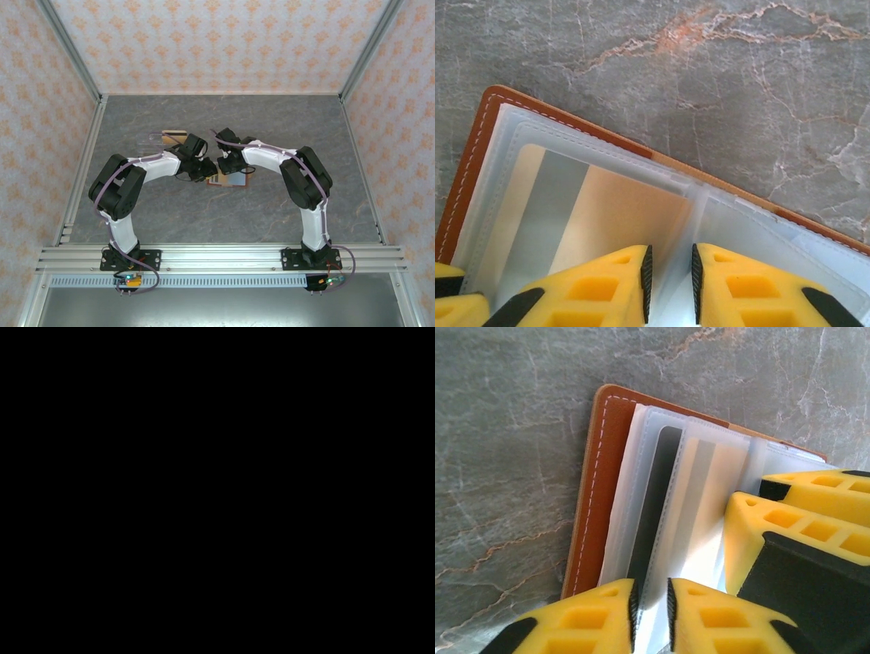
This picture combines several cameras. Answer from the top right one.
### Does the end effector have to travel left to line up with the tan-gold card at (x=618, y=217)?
Yes

